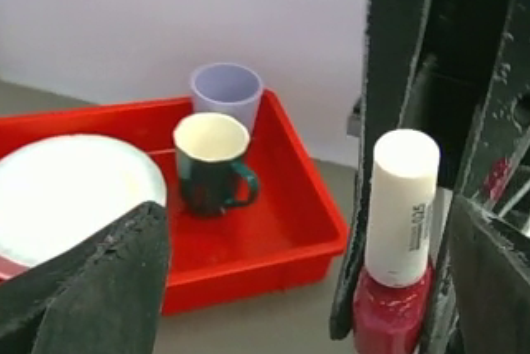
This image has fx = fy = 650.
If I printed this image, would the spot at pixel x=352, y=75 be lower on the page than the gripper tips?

no

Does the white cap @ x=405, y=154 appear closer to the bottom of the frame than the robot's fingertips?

no

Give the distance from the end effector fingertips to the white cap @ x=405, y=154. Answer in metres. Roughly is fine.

0.03 m

